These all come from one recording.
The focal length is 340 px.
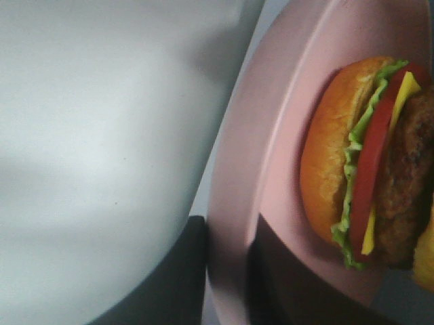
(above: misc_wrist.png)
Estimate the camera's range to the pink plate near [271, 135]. Roughly 81 mm
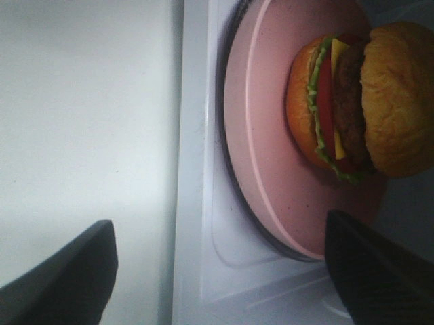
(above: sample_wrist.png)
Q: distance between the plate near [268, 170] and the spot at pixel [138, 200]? Roughly 90 mm
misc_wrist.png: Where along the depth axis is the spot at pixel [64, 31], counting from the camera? Roughly 151 mm
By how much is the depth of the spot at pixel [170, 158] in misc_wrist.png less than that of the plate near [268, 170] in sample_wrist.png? 33 mm
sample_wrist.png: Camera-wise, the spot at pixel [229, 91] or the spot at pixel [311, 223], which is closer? The spot at pixel [229, 91]
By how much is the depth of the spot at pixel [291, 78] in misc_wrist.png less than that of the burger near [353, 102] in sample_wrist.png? 122 mm
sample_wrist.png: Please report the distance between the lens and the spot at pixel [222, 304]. Roughly 213 mm
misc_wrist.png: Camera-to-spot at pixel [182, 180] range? Roughly 206 mm
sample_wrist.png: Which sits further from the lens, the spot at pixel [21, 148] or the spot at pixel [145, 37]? The spot at pixel [145, 37]
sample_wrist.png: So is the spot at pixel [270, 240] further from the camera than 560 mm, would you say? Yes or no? No
